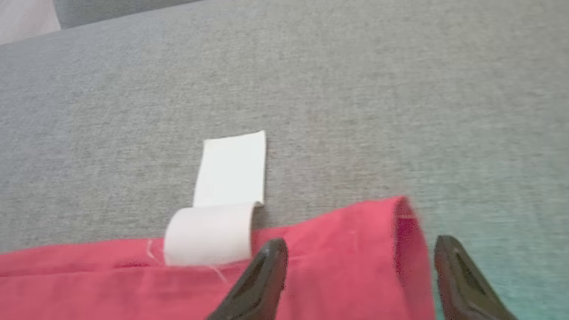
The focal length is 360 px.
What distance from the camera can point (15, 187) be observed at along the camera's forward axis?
17.3 centimetres

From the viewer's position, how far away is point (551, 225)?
97 mm

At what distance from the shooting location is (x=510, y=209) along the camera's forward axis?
104mm

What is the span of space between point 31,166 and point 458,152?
179mm

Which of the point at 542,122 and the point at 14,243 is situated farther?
the point at 14,243

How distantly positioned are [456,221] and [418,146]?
0.107ft

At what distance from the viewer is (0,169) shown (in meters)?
0.184

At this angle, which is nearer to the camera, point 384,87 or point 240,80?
point 384,87

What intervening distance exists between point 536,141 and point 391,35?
0.085 metres

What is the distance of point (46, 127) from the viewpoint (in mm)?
194

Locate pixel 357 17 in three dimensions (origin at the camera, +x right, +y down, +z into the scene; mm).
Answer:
(37, -71, 190)

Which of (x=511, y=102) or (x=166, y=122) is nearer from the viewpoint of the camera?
(x=511, y=102)

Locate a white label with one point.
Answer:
[222,209]

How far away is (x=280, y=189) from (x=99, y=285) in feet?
0.217

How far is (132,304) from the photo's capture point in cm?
11.9

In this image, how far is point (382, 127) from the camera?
0.138 meters

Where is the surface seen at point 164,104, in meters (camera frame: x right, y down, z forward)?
(-0.053, -0.024, 0.181)

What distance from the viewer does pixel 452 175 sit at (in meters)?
0.117
